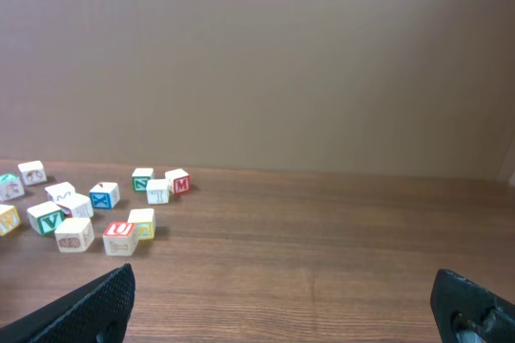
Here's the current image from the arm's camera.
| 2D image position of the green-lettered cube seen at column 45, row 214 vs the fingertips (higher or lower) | higher |
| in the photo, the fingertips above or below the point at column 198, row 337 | above |
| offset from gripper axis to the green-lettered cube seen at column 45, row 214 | 30.9 cm left, 14.5 cm down |
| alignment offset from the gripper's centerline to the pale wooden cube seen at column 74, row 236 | 25.2 cm left, 15.5 cm down |
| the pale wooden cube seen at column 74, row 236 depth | 36.9 cm |
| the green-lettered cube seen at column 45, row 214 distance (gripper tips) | 43.1 cm |
